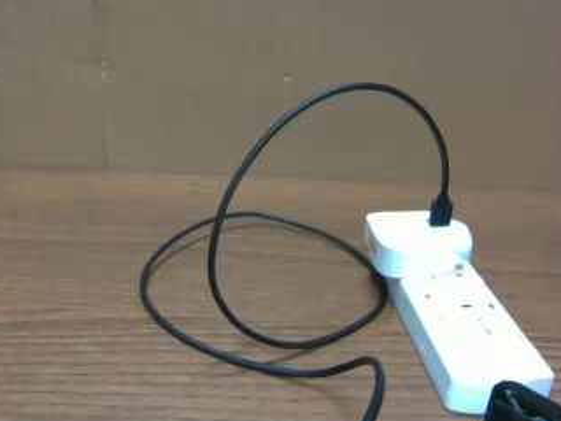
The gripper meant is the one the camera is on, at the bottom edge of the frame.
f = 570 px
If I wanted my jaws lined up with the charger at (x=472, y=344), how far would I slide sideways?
It comes to 15.8 cm to the right.

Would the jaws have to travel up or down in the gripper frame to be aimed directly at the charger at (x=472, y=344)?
Go down.

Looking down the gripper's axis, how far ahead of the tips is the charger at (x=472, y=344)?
That'd be 20.4 cm.

